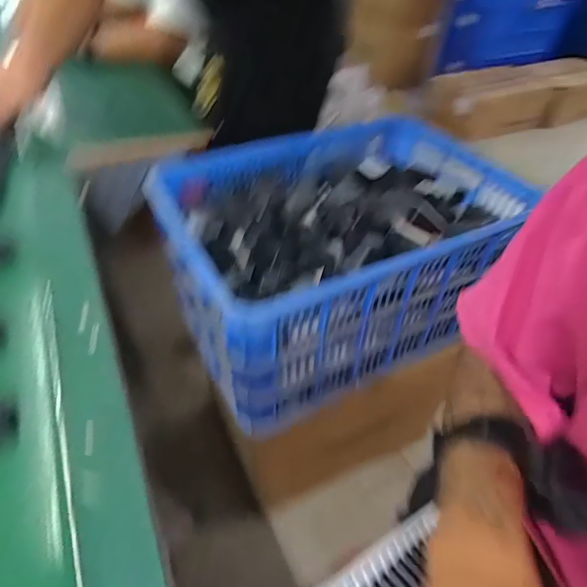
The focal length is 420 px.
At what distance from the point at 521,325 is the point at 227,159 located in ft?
2.204

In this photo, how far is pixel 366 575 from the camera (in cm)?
32.9

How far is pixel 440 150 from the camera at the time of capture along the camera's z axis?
2.868 ft

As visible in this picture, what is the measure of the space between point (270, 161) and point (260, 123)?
890 millimetres

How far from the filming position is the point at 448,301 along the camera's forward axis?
2.495ft

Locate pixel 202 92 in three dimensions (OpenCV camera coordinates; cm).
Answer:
(-17.4, -38.4, 81.1)

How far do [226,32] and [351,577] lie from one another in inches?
54.94

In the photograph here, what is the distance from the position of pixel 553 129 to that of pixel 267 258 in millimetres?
2359

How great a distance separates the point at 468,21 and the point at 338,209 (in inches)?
83.68

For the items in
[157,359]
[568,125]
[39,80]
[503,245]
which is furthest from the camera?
[568,125]

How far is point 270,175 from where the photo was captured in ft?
2.763

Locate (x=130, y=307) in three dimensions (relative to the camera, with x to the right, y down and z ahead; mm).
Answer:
(-414, 35, 1077)

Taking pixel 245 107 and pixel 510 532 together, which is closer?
pixel 510 532

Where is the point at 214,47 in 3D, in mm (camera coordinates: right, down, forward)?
(-242, -750, 1296)

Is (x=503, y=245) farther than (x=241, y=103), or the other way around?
(x=241, y=103)

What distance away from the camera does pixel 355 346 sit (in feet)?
2.259

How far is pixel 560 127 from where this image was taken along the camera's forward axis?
2329mm

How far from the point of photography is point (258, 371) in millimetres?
596

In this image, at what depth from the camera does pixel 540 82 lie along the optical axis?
2166 mm

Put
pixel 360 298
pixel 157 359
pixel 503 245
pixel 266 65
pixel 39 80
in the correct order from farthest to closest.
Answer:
pixel 266 65 > pixel 157 359 > pixel 39 80 > pixel 503 245 > pixel 360 298

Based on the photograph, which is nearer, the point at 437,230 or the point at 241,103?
the point at 437,230

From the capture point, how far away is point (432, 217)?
2.337 feet

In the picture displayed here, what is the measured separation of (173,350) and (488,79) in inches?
84.84
